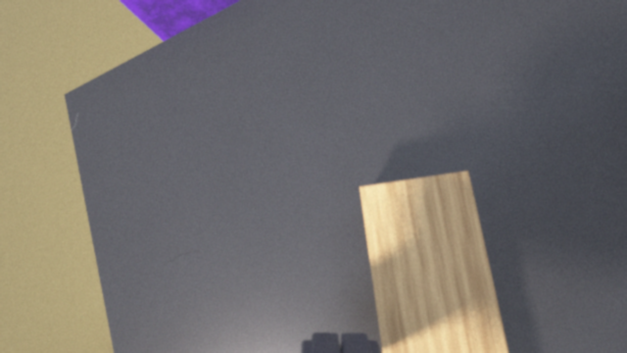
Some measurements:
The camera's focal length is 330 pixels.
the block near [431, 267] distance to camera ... 11 cm
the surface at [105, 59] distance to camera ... 133 cm
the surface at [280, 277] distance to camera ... 16 cm
